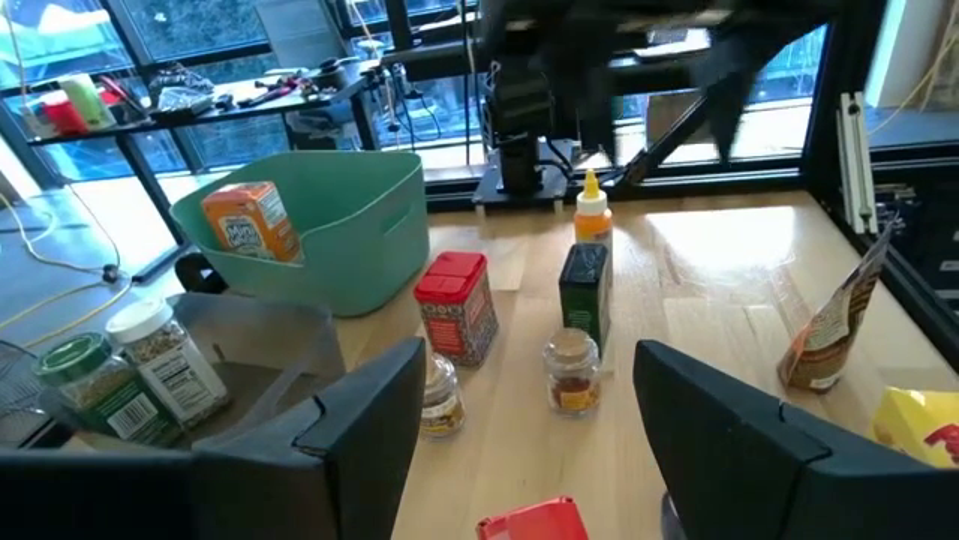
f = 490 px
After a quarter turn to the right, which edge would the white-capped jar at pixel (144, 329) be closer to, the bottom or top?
top
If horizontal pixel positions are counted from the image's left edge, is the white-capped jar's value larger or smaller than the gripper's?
smaller
